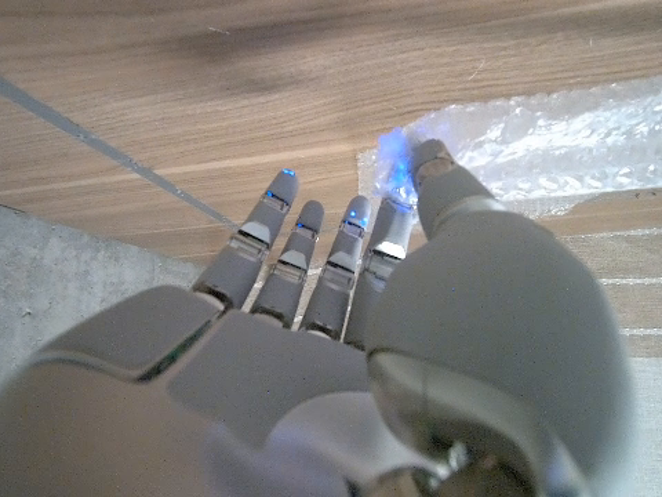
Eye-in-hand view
Q1. Depth check: is point 200,134 in front of point 534,21 from the camera's point of view? Yes or no?
A1. no

Q2. How long would a straight line from point 200,134 to point 151,71 be? Round it.
A2. around 7 centimetres

Q3. Does point 191,167 sit beyond the 10 centimetres mark from the camera? Yes or no?
A3. yes

Q4. Quick one: point 151,71 or point 297,142, which is farther out from the camera?
A4. point 297,142

Q5. Estimate depth: point 610,200. Round it.
A5. around 50 centimetres

Q6. Tell me the distance from the viewpoint to point 32,170. Round it.
A6. around 32 centimetres

Q7. How long would a straight line from point 534,21 to point 191,167 be? Round it.
A7. around 31 centimetres

